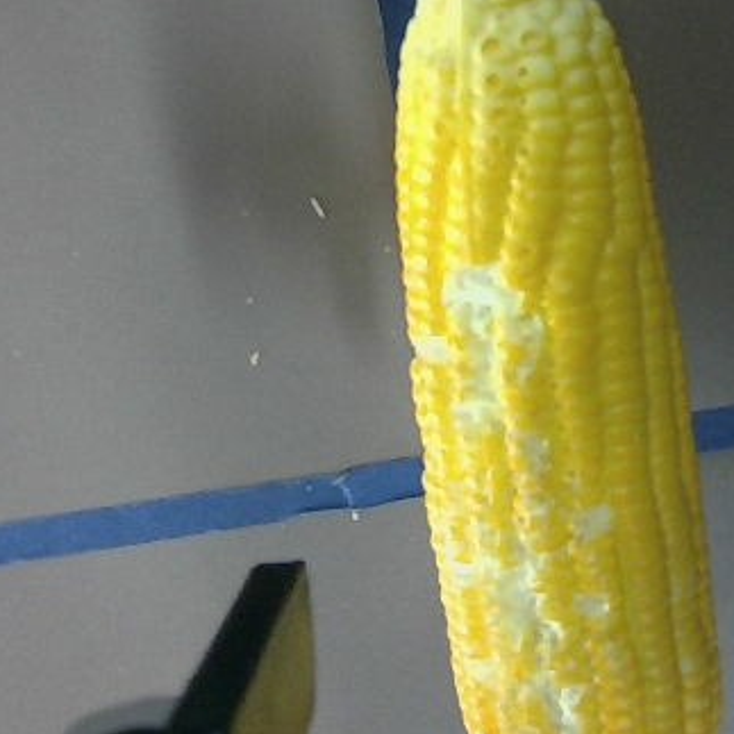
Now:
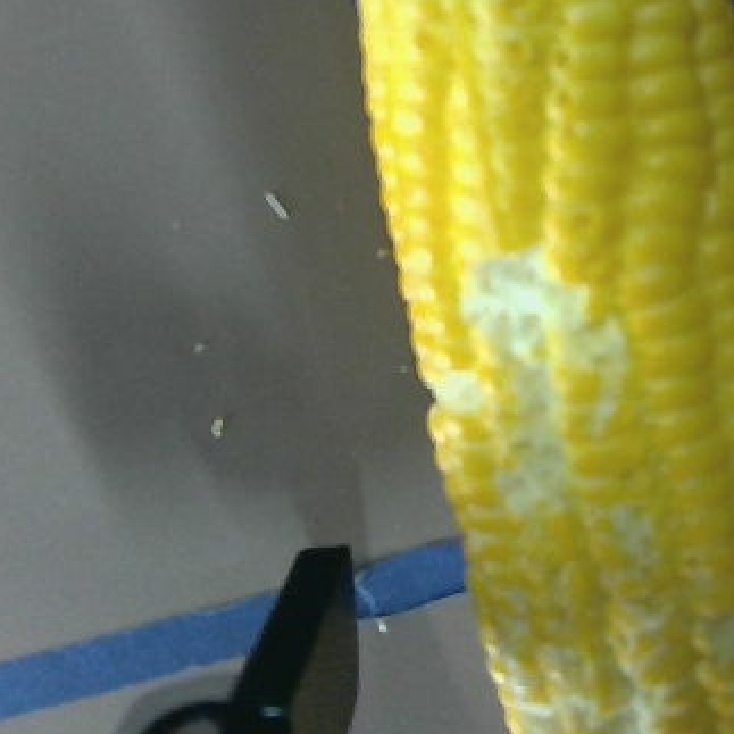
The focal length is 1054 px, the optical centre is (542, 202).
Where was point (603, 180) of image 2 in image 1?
[540, 228]
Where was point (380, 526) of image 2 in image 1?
[363, 442]
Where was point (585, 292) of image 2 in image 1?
[522, 295]
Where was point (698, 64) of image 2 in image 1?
[610, 161]
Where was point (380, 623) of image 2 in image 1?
[354, 513]
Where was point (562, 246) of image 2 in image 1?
[510, 265]
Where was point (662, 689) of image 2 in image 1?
[544, 555]
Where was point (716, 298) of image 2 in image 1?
[605, 308]
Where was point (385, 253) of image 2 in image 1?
[391, 250]
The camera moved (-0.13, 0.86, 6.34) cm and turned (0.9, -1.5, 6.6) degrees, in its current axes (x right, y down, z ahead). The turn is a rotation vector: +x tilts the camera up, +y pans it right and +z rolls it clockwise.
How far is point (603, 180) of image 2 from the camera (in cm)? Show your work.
In image 1: (540, 228)
Lens distortion: small
Without the rotation = (540, 228) rotated by (-0.9, 1.5, -6.6) degrees = (572, 243)
Shift in y = 243 - 180 = 63 px
Pixels from centre = 243 - 202 = 41 px
Depth = (focal length · move down - pixels from centre · move ahead) / shift = (1054 · 0.86 - 41 · 6.34) / 63 = (906.44 - 259.94) / 63 = 646.5 / 63 = 10.3 cm
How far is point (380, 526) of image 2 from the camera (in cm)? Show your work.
In image 1: (363, 442)
Lens distortion: small
Without the rotation = (363, 442) rotated by (-0.9, 1.5, -6.6) degrees = (420, 476)
Shift in y = 476 - 526 = -50 px
Pixels from centre = 476 - 202 = 274 px
Depth = (focal length · move down - pixels from centre · move ahead) / shift = (1054 · 0.86 - 274 · 6.34) / (-50) = (906.44 - 1737.16) / (-50) = -830.72 / (-50) = 16.6 cm
